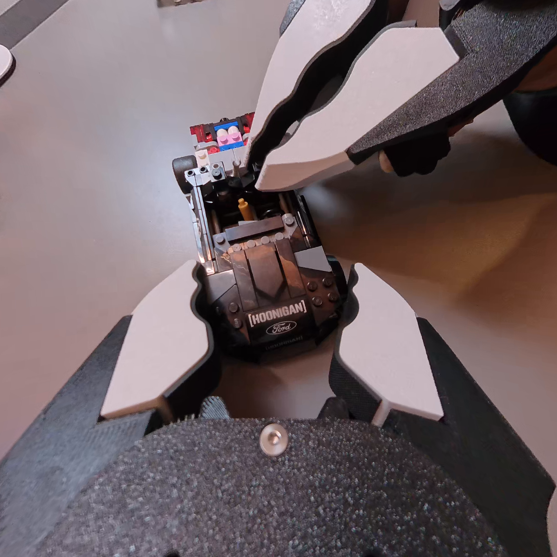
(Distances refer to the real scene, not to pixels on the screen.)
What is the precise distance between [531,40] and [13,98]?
338mm

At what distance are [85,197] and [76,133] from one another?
0.214ft

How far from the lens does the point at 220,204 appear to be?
0.144 meters

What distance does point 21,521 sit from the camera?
1.61 inches

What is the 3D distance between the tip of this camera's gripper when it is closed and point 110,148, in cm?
16.4

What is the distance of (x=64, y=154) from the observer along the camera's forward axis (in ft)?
0.596

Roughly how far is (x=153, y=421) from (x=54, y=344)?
0.133 m

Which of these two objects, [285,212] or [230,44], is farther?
[230,44]

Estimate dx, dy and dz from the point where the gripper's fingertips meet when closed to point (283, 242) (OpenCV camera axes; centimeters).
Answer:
(0.4, -0.9, -2.1)

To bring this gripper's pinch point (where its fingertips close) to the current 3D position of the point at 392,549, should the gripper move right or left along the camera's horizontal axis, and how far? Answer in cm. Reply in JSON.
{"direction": "right", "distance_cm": 1.9}

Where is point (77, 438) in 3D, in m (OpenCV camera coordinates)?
(-0.045, 0.036, 0.052)

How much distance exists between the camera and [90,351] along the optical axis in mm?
139

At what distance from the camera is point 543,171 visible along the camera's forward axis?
0.547ft

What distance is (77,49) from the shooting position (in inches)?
8.56

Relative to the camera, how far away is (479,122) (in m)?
0.182

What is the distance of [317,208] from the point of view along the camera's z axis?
16.4 cm

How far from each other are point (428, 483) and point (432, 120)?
0.102m

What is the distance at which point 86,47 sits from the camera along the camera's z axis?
21.8 centimetres

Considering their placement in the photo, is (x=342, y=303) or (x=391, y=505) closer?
(x=391, y=505)

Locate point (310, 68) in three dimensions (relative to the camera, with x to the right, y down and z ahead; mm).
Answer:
(14, -90, 100)

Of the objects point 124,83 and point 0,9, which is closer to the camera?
point 124,83

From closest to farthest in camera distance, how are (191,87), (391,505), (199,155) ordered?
(391,505) → (199,155) → (191,87)

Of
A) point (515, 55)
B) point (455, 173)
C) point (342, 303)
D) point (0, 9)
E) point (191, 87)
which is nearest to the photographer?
point (515, 55)

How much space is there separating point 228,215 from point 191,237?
32mm

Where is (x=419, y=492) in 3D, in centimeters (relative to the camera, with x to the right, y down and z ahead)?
(2.5, 3.9, 4.2)

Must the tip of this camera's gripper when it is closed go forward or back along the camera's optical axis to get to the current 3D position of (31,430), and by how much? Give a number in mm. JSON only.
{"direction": "back", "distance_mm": 90}

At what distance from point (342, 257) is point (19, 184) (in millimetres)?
243
